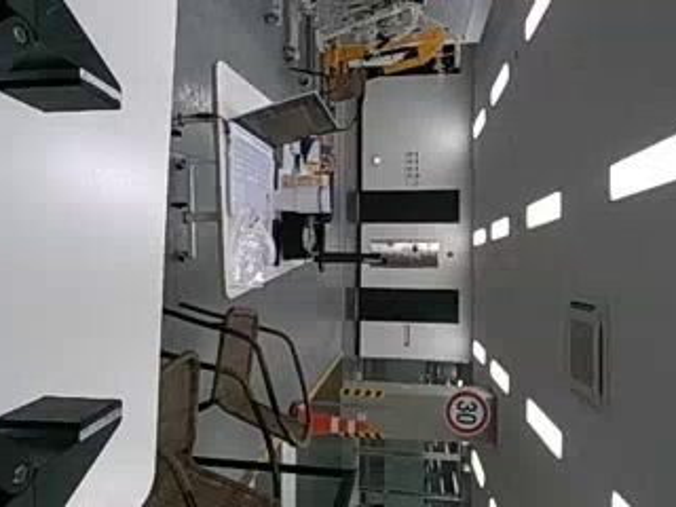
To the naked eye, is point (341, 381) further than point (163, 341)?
Yes

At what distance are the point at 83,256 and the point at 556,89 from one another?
207.73 inches

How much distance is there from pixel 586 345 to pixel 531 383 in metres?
1.861

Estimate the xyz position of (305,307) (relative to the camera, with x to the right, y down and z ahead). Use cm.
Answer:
(-42.7, 69.8, 596.7)

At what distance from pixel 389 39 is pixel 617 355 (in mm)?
4477

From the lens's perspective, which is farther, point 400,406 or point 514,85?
point 400,406

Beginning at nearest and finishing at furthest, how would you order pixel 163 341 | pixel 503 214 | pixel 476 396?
pixel 163 341 → pixel 476 396 → pixel 503 214

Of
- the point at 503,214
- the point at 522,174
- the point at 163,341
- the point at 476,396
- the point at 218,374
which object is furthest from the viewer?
the point at 503,214

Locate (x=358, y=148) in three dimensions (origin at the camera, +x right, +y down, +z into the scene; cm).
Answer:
(44.6, -234.8, 1028.7)

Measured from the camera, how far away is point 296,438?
6.413 ft

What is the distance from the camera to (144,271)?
0.601m

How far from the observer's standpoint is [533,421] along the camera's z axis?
5345 mm

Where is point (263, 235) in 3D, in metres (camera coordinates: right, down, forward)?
(-0.227, -0.055, 1.385)

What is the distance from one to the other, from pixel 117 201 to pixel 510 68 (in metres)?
7.330

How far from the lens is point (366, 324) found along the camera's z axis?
10260 mm

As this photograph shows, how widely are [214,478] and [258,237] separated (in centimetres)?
84.4

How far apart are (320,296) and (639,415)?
14.593ft

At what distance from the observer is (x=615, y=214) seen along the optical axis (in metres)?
3.445

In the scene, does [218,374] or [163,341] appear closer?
[218,374]

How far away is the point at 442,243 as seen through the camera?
10.022 meters

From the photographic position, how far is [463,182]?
9.886 meters

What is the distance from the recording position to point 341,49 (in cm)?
623.6

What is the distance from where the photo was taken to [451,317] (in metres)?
9.981
